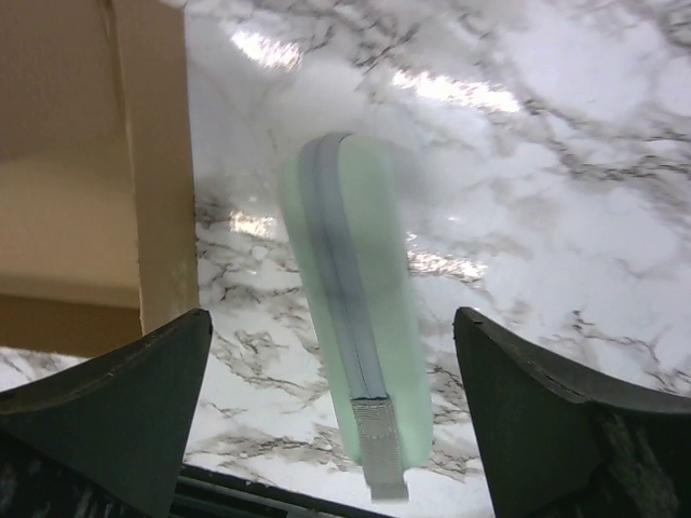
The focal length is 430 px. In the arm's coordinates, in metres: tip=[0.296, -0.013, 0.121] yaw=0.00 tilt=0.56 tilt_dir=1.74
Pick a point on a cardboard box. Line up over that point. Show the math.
Cardboard box: pixel (99, 263)
Going straight down, the gripper lands at: (353, 247)
Gap right in the picture ≈ -0.169 m
Gap up in the picture ≈ -0.021 m
Picture right, in the arm's axes = (cos(yaw), sin(yaw)) = (cos(0.00), sin(0.00)) = (1.000, 0.000)
Picture up, in the arm's axes = (-sin(yaw), cos(yaw)) = (0.000, 1.000)
Move = gap right × picture right + gap up × picture up = -0.169 × (1.000, 0.000) + (-0.021) × (0.000, 1.000) = (-0.169, -0.021) m
Goal = tip + move = (0.296, -0.013) + (-0.169, -0.021) = (0.127, -0.034) m
Length of the move = √((-0.169)² + (-0.021)²) = 0.170 m
Lined up before moving (within 0.02 m)? 0.170 ≥ 0.02, so no
